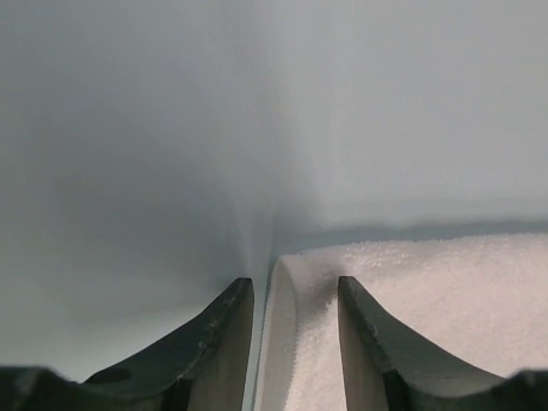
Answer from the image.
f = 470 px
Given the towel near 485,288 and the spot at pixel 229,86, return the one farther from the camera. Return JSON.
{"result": "towel near 485,288"}
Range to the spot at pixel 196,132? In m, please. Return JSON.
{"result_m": 0.130}
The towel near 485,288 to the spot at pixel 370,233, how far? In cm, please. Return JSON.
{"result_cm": 7.2}
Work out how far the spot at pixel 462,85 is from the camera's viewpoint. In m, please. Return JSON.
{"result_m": 0.158}
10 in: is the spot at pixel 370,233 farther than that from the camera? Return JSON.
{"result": false}
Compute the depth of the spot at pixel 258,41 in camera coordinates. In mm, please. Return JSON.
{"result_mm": 128}
